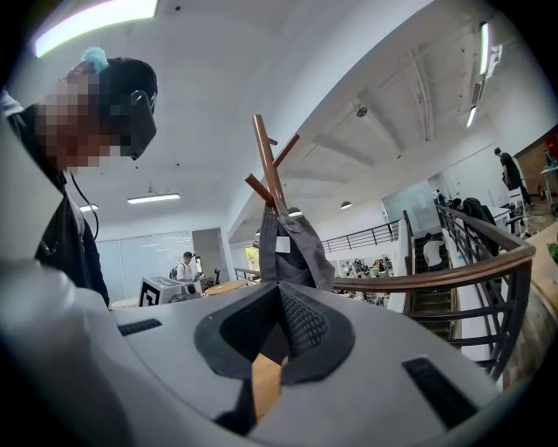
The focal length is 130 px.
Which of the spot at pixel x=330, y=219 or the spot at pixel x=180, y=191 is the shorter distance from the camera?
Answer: the spot at pixel x=180, y=191
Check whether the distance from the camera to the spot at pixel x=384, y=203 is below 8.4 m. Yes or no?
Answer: yes
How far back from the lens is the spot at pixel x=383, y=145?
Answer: roughly 3.3 m
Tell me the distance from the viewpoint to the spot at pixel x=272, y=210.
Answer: roughly 0.3 m
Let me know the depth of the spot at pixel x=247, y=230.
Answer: roughly 6.0 m
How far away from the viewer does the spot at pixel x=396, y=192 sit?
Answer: roughly 4.4 m
